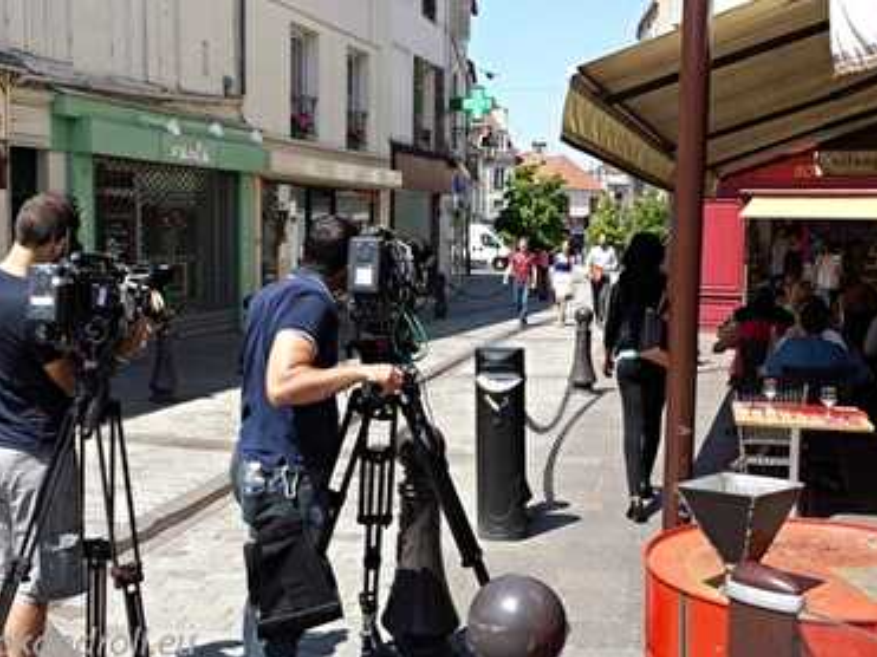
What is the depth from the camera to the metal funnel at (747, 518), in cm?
248.0
